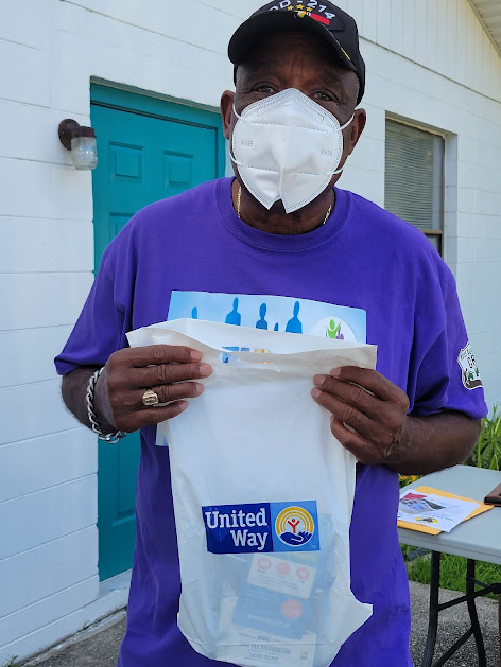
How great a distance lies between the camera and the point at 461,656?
3588 mm

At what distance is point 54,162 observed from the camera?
3329 millimetres

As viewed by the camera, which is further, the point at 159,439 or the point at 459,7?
the point at 459,7

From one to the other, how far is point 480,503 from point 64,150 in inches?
88.9

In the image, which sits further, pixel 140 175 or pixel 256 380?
pixel 140 175

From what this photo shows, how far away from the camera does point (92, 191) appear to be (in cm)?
373

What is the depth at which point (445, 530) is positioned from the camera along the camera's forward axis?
2.51 m

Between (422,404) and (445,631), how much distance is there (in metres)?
2.69

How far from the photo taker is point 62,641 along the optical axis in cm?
355

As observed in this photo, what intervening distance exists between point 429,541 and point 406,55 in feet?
16.4

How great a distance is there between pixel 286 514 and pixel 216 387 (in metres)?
0.24

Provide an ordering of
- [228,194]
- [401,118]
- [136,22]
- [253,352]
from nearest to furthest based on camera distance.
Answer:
[253,352]
[228,194]
[136,22]
[401,118]

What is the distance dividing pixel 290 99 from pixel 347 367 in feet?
1.82

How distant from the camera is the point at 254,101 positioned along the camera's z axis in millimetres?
1491

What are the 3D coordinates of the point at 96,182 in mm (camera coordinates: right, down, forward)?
(-754, -736, 3745)

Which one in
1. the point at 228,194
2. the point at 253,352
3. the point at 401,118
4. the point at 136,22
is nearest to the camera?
the point at 253,352

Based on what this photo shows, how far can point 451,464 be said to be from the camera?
1532 millimetres

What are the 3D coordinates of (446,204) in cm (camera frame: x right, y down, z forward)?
(192, -127, 750)

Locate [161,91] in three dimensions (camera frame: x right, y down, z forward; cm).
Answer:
(-45, -122, 385)

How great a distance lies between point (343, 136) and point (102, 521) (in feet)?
9.48

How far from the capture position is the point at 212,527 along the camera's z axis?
49.3 inches

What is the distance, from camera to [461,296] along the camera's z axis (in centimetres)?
743

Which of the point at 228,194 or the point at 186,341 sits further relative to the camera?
the point at 228,194
